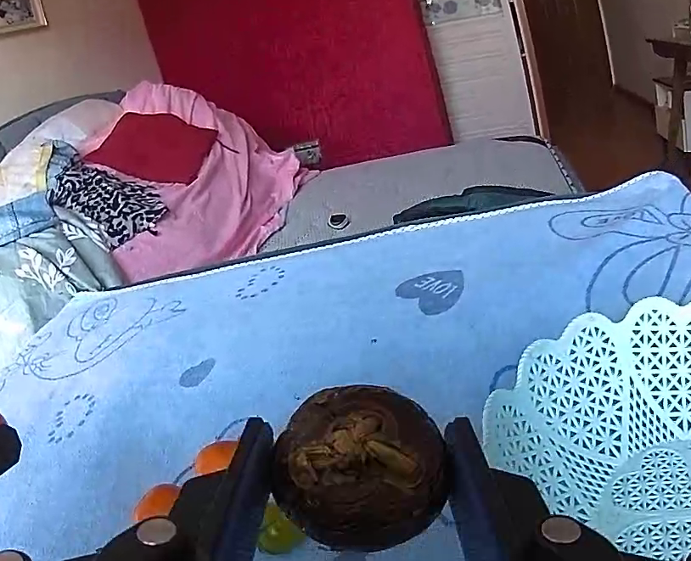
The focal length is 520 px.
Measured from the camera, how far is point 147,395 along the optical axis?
426 mm

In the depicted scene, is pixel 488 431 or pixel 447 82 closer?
pixel 488 431

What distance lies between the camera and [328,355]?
16.20 inches

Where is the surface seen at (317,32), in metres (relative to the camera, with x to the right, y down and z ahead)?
(-0.177, -1.512, 2.931)

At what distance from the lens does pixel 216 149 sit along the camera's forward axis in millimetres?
1987

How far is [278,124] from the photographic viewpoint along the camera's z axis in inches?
126.68

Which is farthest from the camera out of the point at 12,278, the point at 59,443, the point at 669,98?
the point at 669,98

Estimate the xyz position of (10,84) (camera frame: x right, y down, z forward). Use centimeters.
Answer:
(-163.9, -97.8, 204.8)

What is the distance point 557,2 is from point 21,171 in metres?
5.128

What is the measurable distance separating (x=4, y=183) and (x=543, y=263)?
1.513 meters

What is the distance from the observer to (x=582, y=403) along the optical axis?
0.245 meters

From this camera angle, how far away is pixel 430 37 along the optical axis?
3066 millimetres

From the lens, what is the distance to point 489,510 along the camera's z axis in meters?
0.082

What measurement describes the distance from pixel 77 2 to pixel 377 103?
77.11 inches

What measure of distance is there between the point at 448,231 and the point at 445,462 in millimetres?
476

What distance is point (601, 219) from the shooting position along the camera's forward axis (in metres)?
0.484

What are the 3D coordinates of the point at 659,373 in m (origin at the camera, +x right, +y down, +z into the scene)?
(0.173, 0.050, 0.248)

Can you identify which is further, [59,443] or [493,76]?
[493,76]

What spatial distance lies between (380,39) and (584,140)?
5.162ft

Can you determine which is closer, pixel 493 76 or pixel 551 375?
pixel 551 375

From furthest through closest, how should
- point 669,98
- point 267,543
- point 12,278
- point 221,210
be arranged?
point 669,98 > point 221,210 > point 12,278 > point 267,543

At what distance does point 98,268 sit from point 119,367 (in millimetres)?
780

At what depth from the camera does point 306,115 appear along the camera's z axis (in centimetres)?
315.1
